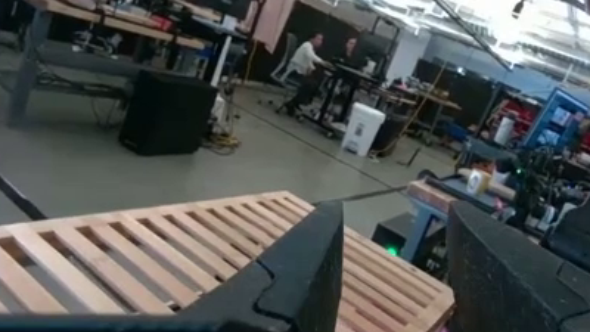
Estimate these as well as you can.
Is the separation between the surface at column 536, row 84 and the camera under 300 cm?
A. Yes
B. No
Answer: B. No
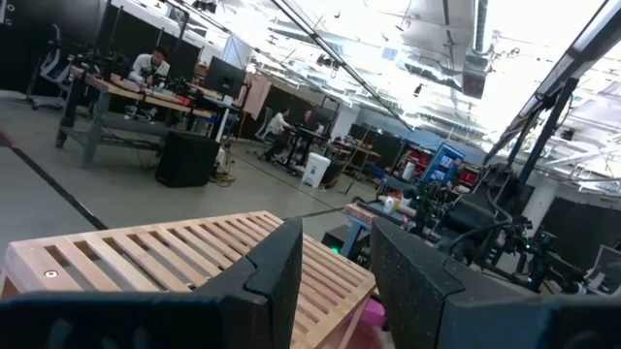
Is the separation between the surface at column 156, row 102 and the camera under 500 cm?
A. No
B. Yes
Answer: B. Yes
